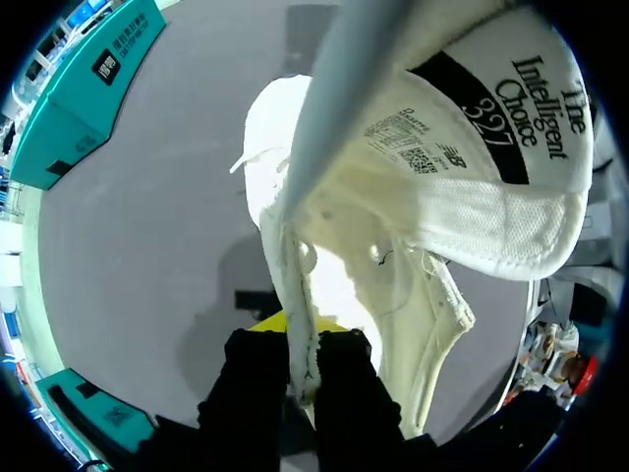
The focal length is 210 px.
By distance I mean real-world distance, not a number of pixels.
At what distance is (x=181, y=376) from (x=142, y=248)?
0.474 feet

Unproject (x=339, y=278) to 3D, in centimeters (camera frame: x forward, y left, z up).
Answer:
(16.5, -2.7, -3.6)

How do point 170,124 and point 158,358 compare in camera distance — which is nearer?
point 158,358

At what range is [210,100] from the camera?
18.0 centimetres

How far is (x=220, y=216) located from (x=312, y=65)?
20.5 cm

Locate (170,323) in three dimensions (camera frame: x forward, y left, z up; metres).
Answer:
(0.161, 0.135, -0.088)

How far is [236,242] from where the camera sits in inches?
6.69

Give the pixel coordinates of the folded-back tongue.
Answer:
(472, 148)

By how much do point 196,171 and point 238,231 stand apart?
2.96 inches

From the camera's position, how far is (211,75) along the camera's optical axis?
18.3 centimetres

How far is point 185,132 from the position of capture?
176 mm

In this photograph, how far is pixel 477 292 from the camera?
174mm

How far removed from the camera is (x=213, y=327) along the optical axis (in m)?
0.163

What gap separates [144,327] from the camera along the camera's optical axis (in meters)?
0.159

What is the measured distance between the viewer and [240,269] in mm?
168

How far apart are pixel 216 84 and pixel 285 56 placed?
0.092 metres
